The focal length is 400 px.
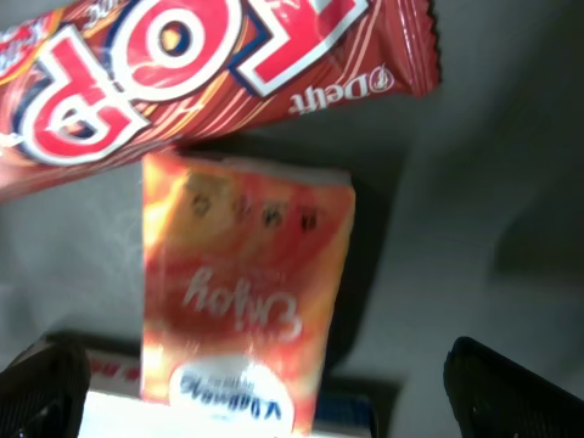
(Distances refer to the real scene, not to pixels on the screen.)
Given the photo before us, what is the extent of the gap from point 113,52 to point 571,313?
0.471 feet

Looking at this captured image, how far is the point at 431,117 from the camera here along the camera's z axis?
0.352 feet

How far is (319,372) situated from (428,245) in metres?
0.05

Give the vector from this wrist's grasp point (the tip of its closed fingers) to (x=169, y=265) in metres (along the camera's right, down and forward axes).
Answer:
(-0.023, -0.022, 0.002)

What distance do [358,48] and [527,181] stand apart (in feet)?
0.20

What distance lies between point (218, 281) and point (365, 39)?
2.59 inches

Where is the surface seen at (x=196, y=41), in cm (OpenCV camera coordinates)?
(-2.1, -3.9, 8.5)

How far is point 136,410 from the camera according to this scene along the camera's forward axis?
117 millimetres

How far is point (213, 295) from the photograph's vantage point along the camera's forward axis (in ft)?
0.32

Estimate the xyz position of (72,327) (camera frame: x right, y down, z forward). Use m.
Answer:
(-0.080, 0.040, 0.138)

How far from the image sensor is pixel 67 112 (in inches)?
3.59

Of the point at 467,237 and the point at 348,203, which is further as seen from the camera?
the point at 467,237

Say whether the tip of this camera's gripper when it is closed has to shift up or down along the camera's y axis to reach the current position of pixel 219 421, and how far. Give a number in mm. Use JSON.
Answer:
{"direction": "down", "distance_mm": 24}

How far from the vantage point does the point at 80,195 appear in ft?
0.40

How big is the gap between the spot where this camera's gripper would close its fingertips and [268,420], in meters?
0.03

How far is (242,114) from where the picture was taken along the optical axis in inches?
3.71

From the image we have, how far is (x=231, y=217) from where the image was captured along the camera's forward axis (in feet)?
0.30

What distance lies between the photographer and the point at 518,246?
0.382 ft

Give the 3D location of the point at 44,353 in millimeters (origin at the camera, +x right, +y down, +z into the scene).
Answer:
(-53, 29, 80)

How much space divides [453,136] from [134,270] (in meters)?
0.10

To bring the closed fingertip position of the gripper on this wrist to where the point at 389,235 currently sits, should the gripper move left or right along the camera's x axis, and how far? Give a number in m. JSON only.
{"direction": "right", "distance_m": 0.036}

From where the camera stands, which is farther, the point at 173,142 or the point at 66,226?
the point at 66,226

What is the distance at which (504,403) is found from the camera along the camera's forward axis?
76 mm
